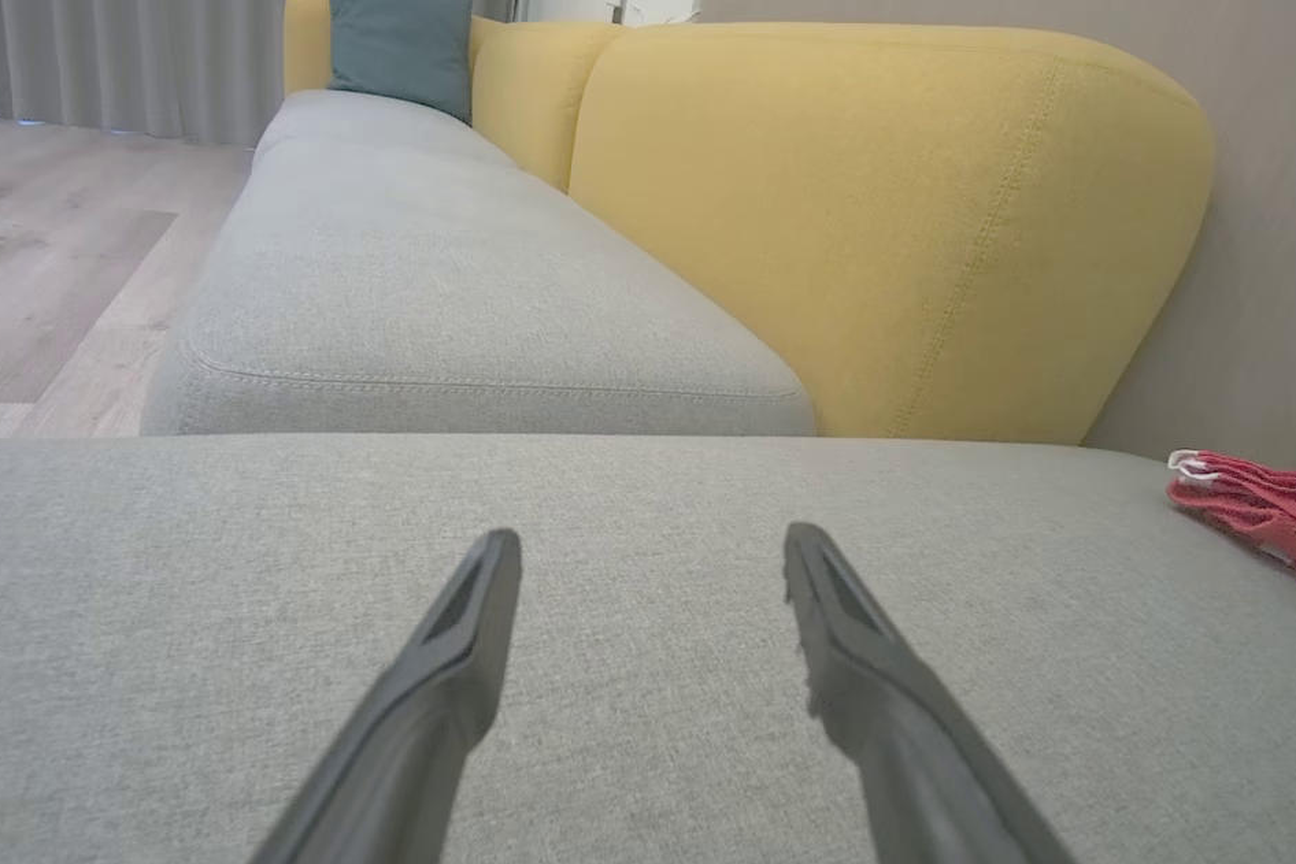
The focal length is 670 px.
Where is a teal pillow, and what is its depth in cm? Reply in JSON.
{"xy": [396, 37], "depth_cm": 218.9}
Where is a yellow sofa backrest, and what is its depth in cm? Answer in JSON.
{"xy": [867, 226], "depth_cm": 65.7}
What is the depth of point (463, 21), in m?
2.303
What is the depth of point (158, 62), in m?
2.721
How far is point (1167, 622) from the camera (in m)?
0.310
